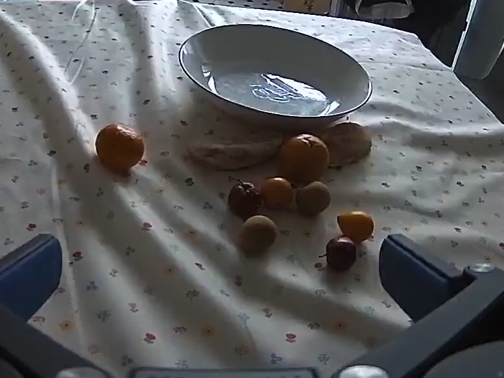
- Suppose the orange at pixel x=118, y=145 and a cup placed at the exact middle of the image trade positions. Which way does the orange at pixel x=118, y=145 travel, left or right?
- Right
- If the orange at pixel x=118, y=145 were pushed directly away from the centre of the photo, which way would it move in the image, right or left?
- Left
